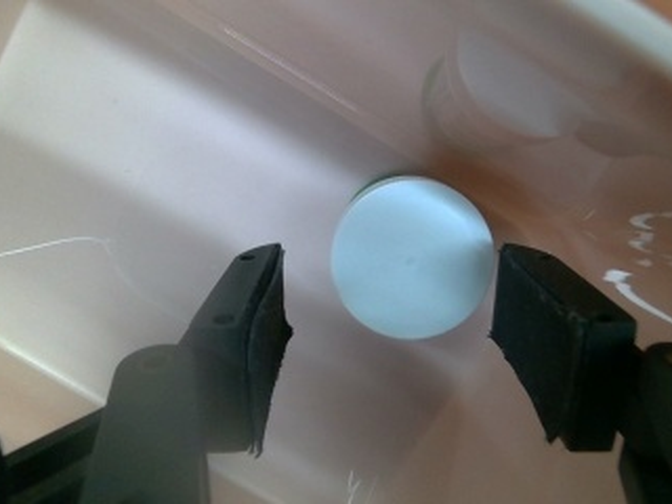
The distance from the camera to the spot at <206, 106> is 0.162 meters.
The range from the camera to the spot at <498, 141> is 0.155 meters.
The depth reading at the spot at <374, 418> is 0.177 meters.
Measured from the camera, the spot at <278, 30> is 0.155 meters away.
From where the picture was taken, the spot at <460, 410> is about 0.175 meters away.
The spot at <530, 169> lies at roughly 0.156 meters from the camera.
